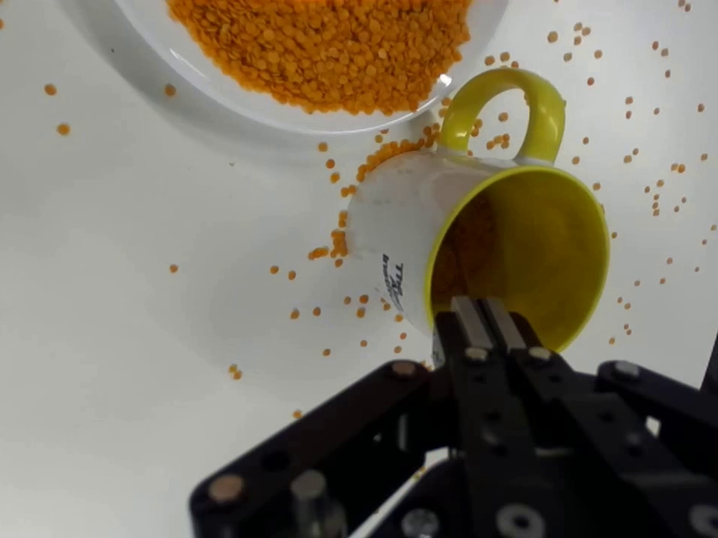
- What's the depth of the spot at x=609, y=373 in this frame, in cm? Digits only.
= 11.8
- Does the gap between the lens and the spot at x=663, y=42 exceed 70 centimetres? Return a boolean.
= False
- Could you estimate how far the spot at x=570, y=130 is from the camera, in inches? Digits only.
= 11.5
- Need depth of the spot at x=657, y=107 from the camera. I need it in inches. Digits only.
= 12.2
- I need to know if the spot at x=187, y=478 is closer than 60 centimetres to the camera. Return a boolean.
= True
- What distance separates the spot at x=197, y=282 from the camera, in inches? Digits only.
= 9.6
